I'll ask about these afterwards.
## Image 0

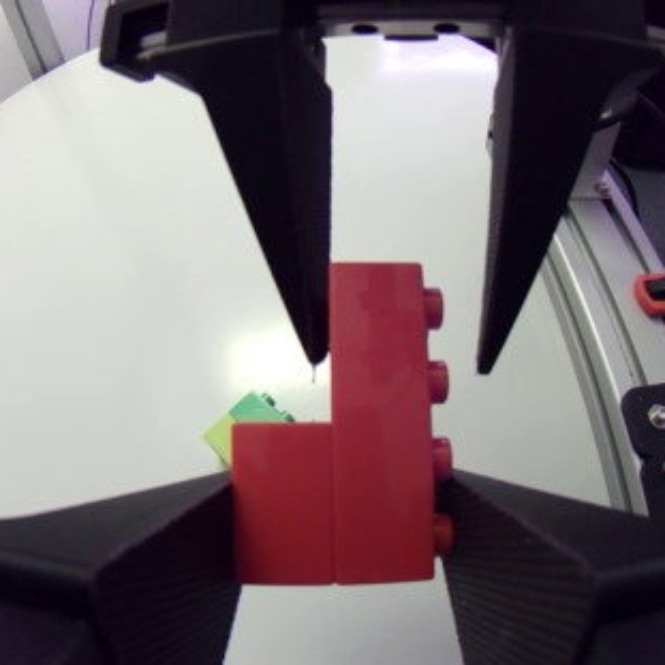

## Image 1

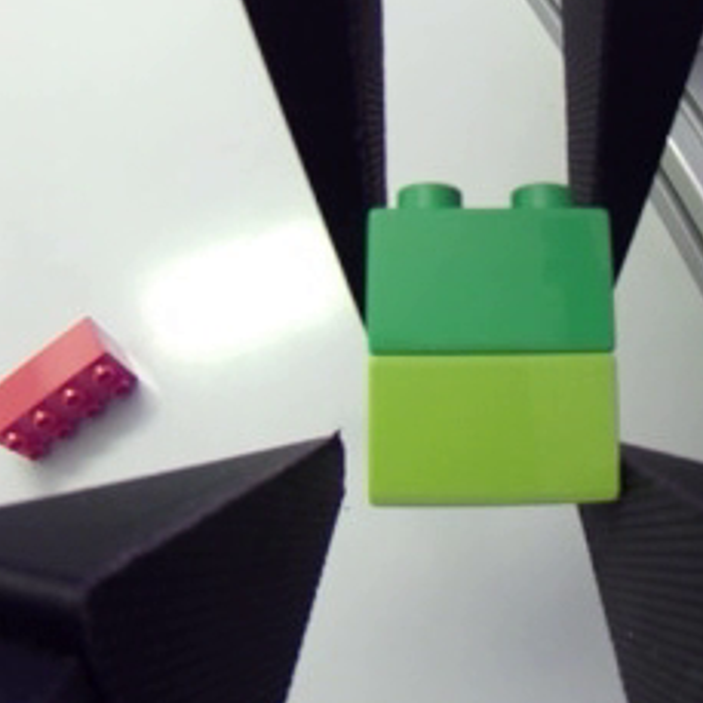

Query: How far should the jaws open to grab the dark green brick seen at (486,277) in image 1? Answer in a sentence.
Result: The dark green brick seen at (486,277) in image 1 is approximately 1.8 cm in width.
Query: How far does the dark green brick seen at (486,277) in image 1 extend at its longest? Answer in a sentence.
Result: The real-world length of the dark green brick seen at (486,277) in image 1 comes to approximately 3.1 cm.
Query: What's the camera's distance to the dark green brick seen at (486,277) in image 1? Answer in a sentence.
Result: By my estimate, the dark green brick seen at (486,277) in image 1 is 8.9 cm from the camera.
